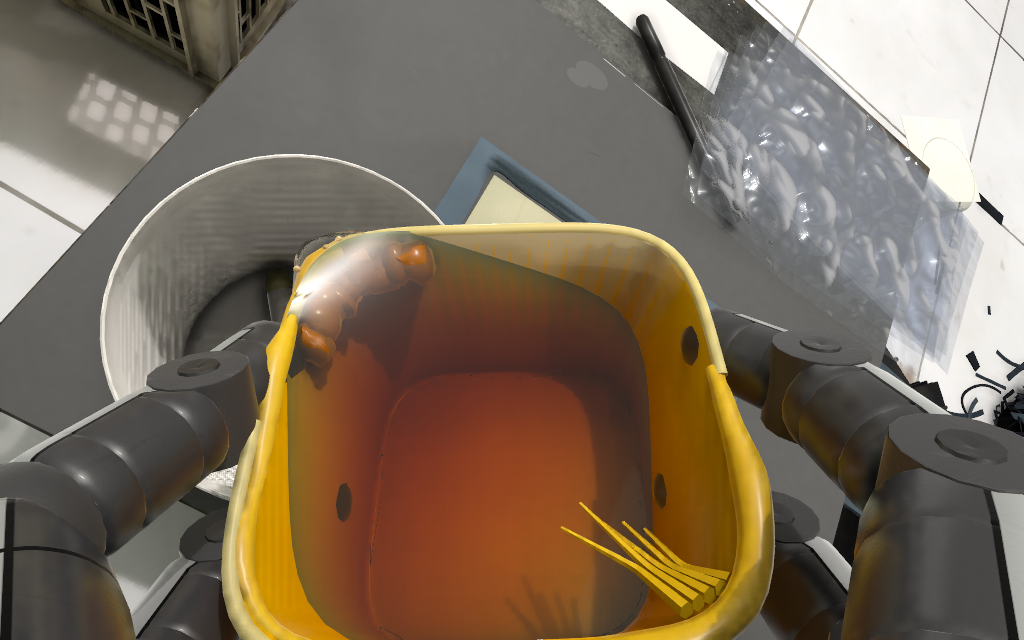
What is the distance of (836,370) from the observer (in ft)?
0.310

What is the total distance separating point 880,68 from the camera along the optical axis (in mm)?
729

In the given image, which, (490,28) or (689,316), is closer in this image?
(689,316)

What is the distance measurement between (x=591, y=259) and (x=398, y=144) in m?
0.210

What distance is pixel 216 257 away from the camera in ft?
0.761

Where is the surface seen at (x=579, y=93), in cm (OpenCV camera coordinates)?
(4.2, -14.2, 36.8)

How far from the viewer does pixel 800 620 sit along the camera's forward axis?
0.098 m

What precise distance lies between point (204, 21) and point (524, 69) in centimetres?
19.7

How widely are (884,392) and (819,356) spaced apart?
0.015 m

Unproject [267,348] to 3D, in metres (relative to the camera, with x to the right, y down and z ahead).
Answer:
(-0.047, 0.006, 0.114)

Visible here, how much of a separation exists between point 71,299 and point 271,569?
0.212 metres

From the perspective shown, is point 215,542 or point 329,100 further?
point 329,100

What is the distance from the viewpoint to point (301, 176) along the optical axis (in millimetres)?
198

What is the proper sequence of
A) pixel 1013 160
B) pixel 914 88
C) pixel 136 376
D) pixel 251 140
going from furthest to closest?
1. pixel 1013 160
2. pixel 914 88
3. pixel 251 140
4. pixel 136 376

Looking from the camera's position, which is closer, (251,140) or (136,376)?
(136,376)

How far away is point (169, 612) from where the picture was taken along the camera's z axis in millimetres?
97

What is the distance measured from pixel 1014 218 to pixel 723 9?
24.34 inches

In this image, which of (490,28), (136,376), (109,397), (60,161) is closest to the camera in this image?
(136,376)

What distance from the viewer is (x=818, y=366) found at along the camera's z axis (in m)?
0.097

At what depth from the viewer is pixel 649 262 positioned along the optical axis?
134 millimetres

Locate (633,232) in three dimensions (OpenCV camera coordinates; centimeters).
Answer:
(2.7, -2.0, 13.1)

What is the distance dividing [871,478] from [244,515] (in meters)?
0.095

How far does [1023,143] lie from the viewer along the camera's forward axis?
0.821 m
